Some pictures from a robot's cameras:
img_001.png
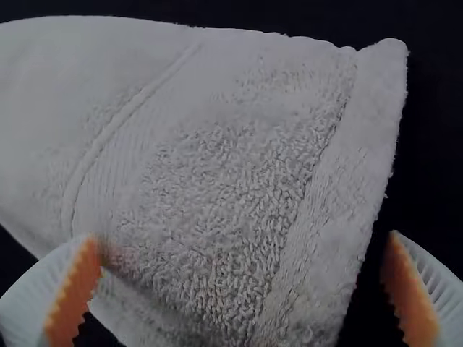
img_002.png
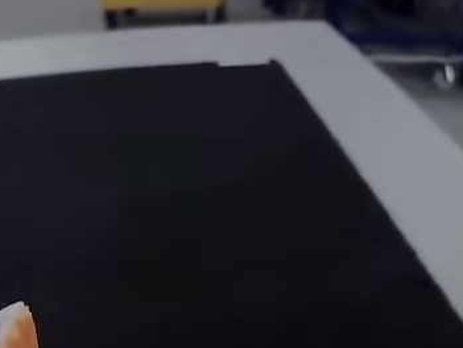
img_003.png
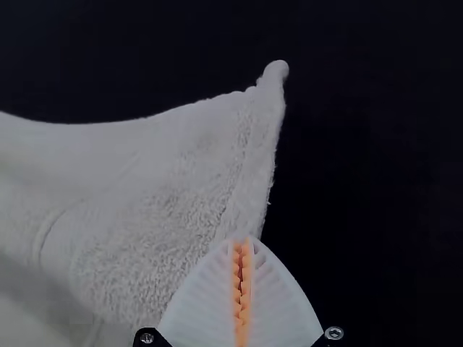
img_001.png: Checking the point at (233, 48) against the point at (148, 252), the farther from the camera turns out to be the point at (233, 48).
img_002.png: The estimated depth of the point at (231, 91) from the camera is 0.842 meters.
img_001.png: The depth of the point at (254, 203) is 0.104 meters.
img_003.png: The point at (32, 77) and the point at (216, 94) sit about 0.211 meters from each other.
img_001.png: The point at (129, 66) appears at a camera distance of 0.157 meters.
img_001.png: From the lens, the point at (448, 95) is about 0.123 meters away.
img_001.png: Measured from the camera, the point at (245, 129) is 0.118 meters away.
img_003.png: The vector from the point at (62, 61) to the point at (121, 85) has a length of 0.098 meters.
